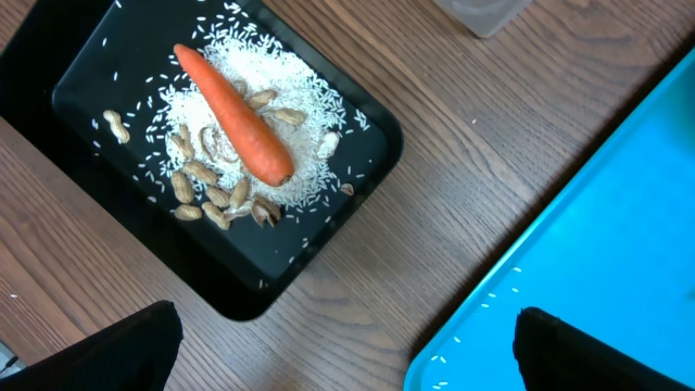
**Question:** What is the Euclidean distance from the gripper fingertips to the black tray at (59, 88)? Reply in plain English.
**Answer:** The fingertips are 13.0 inches from the black tray.

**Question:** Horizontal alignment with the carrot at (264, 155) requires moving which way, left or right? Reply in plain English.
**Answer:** Confirmed: left.

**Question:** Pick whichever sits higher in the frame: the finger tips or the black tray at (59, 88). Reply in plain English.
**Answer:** The black tray at (59, 88) is higher in the frame.

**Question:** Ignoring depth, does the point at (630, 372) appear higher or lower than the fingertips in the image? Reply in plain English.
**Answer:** In the image, the point at (630, 372) appears lower than the fingertips.

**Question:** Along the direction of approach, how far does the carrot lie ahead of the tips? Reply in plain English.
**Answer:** Approximately 6.1 inches.

